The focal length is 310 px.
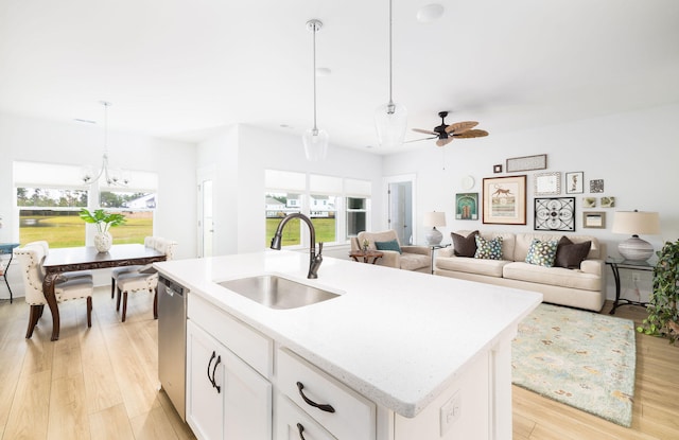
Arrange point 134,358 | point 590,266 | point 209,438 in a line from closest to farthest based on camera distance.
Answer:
1. point 209,438
2. point 134,358
3. point 590,266

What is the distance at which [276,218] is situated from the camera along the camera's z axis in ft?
18.5

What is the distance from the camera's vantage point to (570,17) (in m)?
2.17

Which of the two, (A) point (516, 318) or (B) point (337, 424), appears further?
(A) point (516, 318)

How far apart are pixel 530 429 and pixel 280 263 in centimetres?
184

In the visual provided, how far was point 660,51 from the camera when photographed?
2.62m

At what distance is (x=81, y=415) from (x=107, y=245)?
237 centimetres

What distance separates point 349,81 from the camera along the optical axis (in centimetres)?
322

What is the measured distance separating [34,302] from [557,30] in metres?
5.16

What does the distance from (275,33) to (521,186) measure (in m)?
4.56

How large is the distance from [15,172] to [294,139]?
4.08 meters

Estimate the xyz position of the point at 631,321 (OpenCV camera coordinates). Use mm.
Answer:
(3302, 1150, 3494)

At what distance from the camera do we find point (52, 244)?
4.86 m

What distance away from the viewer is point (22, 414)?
1930mm

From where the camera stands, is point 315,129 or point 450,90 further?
point 450,90

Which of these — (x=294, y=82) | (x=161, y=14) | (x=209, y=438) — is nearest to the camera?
(x=209, y=438)

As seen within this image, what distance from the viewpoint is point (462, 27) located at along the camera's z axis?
2.28 metres

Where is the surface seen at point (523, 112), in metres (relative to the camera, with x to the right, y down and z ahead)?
(2.52, -1.47, 4.24)

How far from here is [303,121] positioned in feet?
15.2

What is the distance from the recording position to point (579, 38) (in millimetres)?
2422

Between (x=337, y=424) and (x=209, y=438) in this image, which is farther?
(x=209, y=438)

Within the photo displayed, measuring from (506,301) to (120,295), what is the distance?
4.31m

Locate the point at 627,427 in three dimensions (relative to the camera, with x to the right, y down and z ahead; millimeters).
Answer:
(1698, 1226, 1823)
